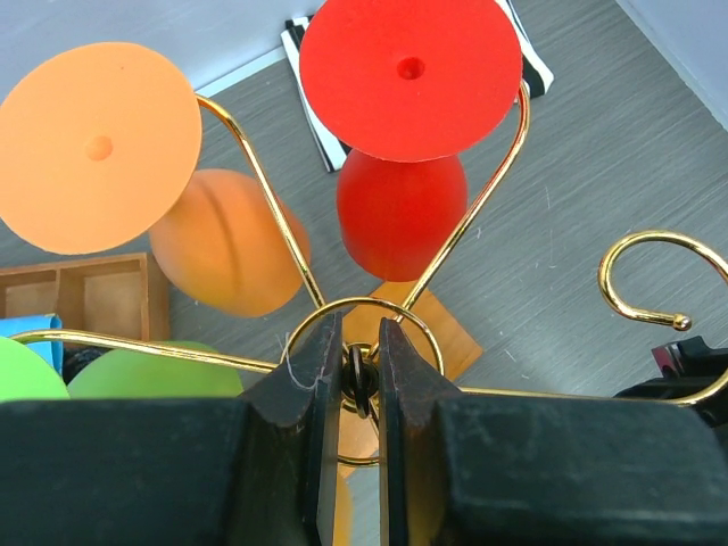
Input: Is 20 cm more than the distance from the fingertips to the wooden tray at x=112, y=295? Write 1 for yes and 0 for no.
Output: 0
